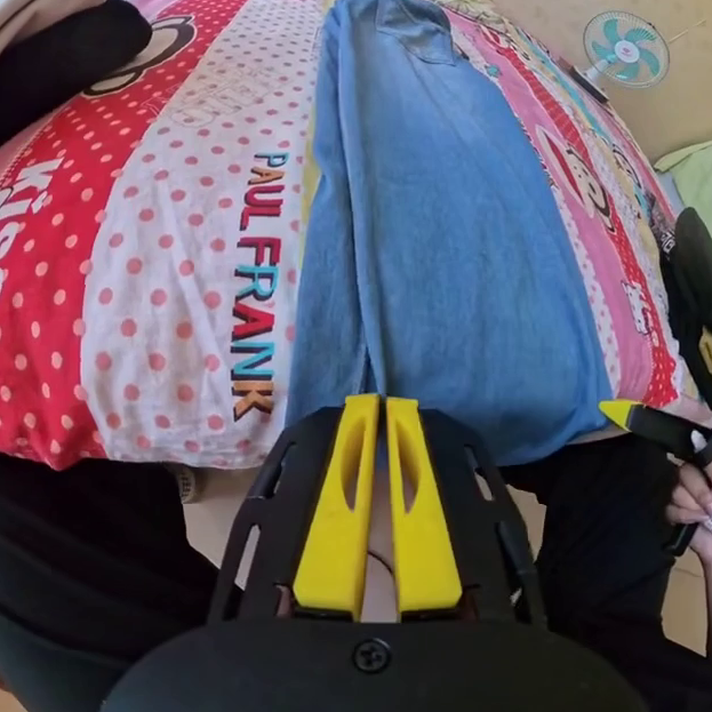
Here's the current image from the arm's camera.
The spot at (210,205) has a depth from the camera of 16.0 cm.
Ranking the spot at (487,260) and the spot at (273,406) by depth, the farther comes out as the spot at (487,260).
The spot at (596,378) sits 21.3 cm from the camera.
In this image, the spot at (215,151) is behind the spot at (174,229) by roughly 2.5 cm.
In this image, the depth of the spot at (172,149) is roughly 16.1 cm.
